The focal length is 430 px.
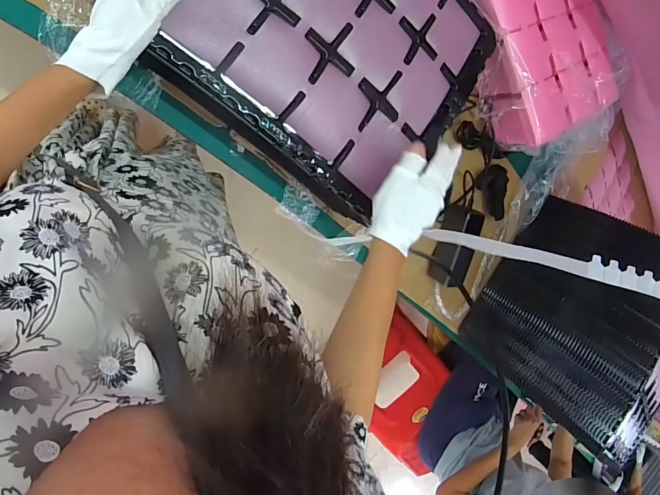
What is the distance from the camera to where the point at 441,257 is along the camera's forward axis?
0.717 metres

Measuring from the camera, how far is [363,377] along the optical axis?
41.8 centimetres

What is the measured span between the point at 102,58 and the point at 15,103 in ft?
0.257

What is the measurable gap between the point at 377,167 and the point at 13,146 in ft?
1.285

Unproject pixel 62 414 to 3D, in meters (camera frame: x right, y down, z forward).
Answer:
(-0.086, 0.059, 0.114)

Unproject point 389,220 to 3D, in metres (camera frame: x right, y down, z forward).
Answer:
(0.063, -0.027, 0.439)

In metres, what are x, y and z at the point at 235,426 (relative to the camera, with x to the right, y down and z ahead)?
(-0.035, 0.073, 0.159)

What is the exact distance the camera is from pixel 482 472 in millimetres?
1088

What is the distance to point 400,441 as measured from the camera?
4.284 feet

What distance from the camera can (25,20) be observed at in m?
0.357

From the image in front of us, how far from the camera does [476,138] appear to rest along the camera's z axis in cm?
69.5

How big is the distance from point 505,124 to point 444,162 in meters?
0.284

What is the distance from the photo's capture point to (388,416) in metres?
1.438

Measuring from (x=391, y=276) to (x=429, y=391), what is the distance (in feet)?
3.707

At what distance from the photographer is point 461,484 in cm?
105.0

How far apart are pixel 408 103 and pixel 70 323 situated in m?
0.463

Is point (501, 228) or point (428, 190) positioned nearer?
point (428, 190)

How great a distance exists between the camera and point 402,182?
1.438 feet

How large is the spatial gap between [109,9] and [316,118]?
0.803 feet
